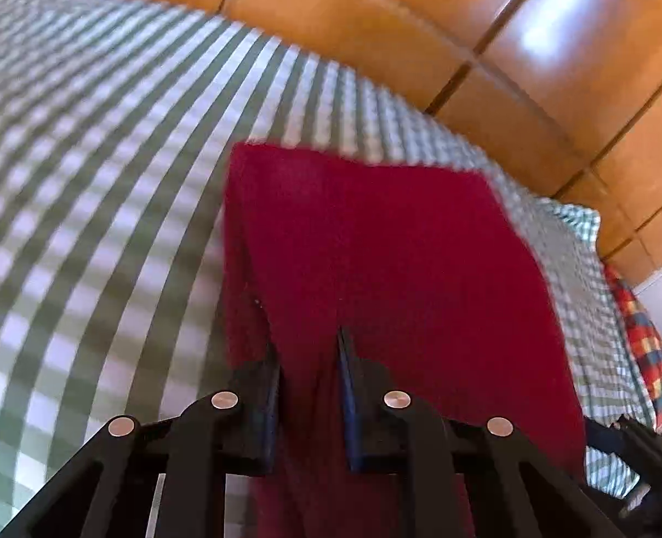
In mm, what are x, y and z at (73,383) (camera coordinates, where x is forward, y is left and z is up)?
(112, 113, -52)

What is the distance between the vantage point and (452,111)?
1.731 ft

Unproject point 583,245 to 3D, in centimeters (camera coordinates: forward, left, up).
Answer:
(62.6, -59.1, 5.0)

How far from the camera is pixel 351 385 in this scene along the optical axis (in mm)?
91

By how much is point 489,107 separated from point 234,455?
0.64 m

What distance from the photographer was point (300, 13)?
1.347 feet

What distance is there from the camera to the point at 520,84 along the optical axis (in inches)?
18.30

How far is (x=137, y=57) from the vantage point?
0.802 ft

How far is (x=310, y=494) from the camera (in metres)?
0.11

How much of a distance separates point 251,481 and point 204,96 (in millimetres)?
288

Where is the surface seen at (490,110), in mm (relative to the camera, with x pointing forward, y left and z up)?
(516, -293, 283)

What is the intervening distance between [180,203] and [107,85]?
0.15 metres

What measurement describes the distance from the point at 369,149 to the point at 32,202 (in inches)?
11.66

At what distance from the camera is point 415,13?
399 mm

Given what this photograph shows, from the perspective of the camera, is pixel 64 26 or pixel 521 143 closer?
pixel 64 26

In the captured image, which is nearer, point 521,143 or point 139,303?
point 139,303

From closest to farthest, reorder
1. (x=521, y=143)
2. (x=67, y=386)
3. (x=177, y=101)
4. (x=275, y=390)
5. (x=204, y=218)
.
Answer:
(x=275, y=390) < (x=67, y=386) < (x=204, y=218) < (x=177, y=101) < (x=521, y=143)

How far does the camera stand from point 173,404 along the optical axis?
0.13 metres

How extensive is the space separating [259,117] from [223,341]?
0.20m

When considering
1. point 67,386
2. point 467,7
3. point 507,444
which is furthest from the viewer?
point 467,7

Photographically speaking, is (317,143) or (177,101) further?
(317,143)

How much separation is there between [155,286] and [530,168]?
0.71 meters

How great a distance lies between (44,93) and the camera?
0.17 meters
